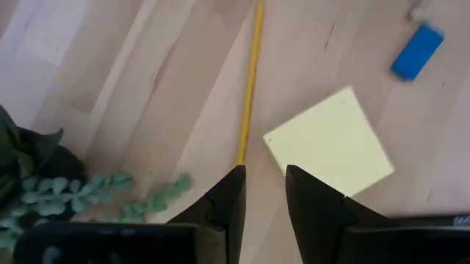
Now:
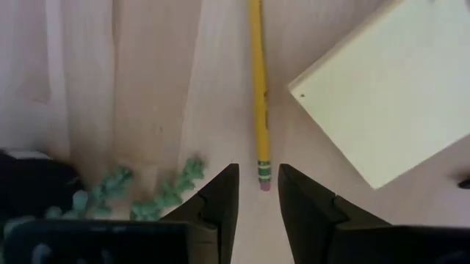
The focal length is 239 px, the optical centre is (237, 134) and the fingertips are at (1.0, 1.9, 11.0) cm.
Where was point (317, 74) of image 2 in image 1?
[281, 129]
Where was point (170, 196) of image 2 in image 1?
[159, 200]
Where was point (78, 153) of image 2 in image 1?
[93, 156]
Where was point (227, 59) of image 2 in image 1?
[225, 112]
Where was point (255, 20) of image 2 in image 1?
[248, 93]
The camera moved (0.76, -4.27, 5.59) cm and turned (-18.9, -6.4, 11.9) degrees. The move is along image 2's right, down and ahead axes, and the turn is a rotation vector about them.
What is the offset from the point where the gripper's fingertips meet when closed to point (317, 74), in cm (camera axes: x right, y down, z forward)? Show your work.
Same point in image 1: (281, 129)
Lens distortion: small
Without the rotation = (281, 129) rotated by (18.9, 6.4, -11.9) degrees = (303, 32)
Parallax in y = 32 - 74 = -42 px
Pixels from centre = 32 - 134 = -102 px
Depth = (focal length · move down - pixels from centre · move ahead) / parallax = (239 · (-4.27) - (-102) · 5.59) / (-42) = (-1020.53 - (-570.18)) / (-42) = -450.35 / (-42) = 10.7 cm
Right of the camera = (x - centre x) · depth / focal length = (317 - 237) · 10.7 / 239 = 3.6 cm
Down from the camera = (y - centre y) · depth / focal length = (74 - 134) · 10.7 / 239 = -2.7 cm
Offset = (right, down, depth) - fingertips = (3.6, -2.7, 10.7) - (1.0, 1.9, 11.0) = (2.6, -4.6, -0.3) cm
Between the fingers? no
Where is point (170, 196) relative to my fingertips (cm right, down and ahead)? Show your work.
Same point in image 1: (159, 200)
Lens distortion: small
Without the rotation = (159, 200) rotated by (18.9, 6.4, -11.9) degrees = (196, 130)
Parallax in y = 130 - 196 = -66 px
Pixels from centre = 130 - 134 = -4 px
Depth = (focal length · move down - pixels from centre · move ahead) / parallax = (239 · (-4.27) - (-4) · 5.59) / (-66) = (-1020.53 - (-22.36)) / (-66) = -998.17 / (-66) = 15.1 cm
Right of the camera = (x - centre x) · depth / focal length = (170 - 237) · 15.1 / 239 = -4.2 cm
Down from the camera = (y - centre y) · depth / focal length = (196 - 134) · 15.1 / 239 = 3.9 cm
Offset = (right, down, depth) - fingertips = (-4.2, 3.9, 15.1) - (1.0, 1.9, 11.0) = (-5.2, 2.0, 4.1) cm
Between the fingers? no
